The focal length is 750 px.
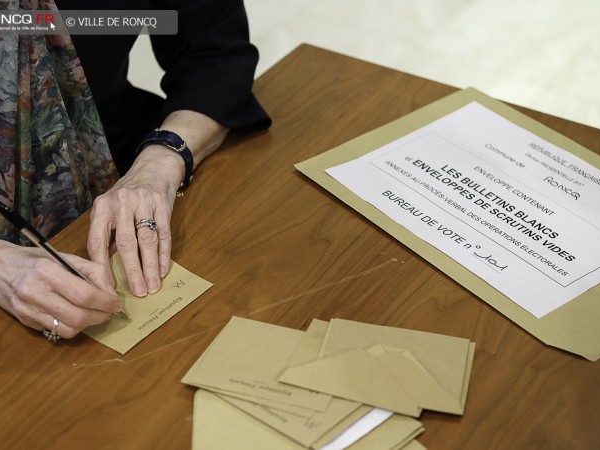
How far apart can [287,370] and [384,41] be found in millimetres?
2200

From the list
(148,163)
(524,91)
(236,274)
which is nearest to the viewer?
(236,274)

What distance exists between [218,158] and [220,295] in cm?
30

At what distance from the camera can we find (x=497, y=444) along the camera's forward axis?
0.74m

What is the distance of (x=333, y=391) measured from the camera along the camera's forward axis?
76cm

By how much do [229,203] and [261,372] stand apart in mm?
320

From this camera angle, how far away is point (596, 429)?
0.75 m

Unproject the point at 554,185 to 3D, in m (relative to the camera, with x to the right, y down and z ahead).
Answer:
(0.36, -0.06, 1.05)

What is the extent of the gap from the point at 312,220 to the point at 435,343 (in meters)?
0.26

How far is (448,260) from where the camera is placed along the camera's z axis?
94cm

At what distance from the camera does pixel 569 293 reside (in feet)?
2.92

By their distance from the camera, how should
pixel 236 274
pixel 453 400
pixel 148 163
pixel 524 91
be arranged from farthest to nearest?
pixel 524 91, pixel 148 163, pixel 236 274, pixel 453 400

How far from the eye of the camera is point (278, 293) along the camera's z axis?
35.5 inches

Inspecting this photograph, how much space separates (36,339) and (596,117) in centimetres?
207

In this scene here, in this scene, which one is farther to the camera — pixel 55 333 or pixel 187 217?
pixel 187 217

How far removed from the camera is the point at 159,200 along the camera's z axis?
1.01 metres

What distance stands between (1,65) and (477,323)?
733mm

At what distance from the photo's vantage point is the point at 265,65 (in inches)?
106

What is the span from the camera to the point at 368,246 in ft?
3.18

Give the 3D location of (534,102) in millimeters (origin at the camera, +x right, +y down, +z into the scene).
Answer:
(777, -406, 2488)

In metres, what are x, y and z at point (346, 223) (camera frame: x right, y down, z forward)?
(0.06, 0.00, 1.00)

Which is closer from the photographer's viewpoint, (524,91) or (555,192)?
(555,192)

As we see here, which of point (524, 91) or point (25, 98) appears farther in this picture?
point (524, 91)
